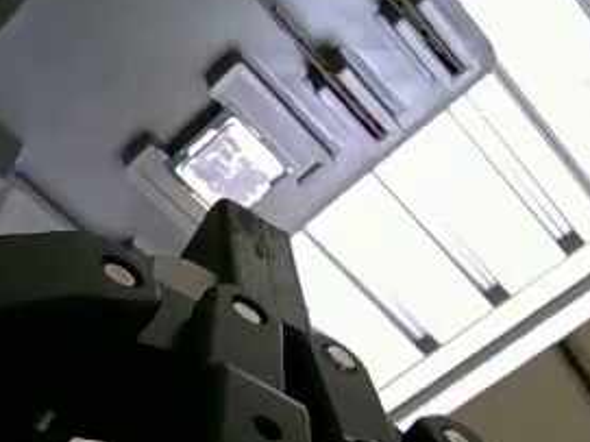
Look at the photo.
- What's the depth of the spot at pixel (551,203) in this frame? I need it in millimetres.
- 386 millimetres.
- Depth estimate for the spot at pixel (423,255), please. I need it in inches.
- 15.3 inches.
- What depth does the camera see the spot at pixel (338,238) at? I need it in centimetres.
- 38.1 centimetres.
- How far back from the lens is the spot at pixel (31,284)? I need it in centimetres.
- 9.9 centimetres.
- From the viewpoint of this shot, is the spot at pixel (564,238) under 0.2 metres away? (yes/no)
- No.
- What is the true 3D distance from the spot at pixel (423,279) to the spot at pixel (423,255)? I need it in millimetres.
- 13 millimetres.
